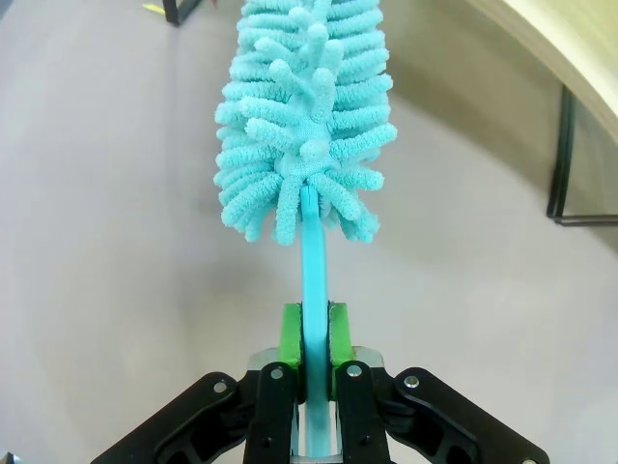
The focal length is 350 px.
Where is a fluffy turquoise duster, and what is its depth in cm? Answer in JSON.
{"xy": [303, 113], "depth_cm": 11.7}
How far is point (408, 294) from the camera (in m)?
0.28
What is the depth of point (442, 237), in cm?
28.1
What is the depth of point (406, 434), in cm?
9.4
